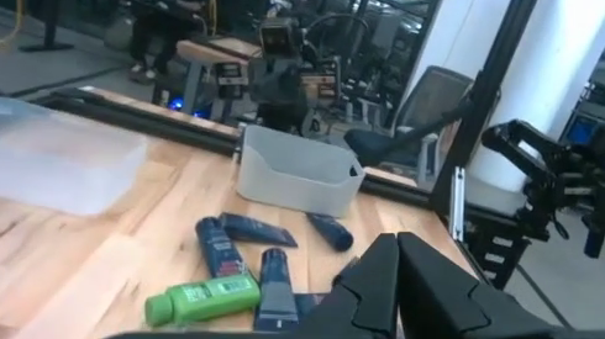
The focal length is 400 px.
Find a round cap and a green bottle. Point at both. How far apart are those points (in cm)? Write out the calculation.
Round cap: pixel (158, 307), depth ≈ 33.5 cm
Green bottle: pixel (200, 301), depth ≈ 35.0 cm
Difference in the image plane ≈ 3.0 cm
Depth difference = 35.0 - 33.5 = 1.5 cm
Total distance = sqrt(difference in the image plane^2 + depth difference^2) = sqrt(3.0^2 + 1.5^2) = 3.4 cm
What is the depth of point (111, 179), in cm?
44.9
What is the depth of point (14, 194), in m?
0.429
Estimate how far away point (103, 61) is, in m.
4.065
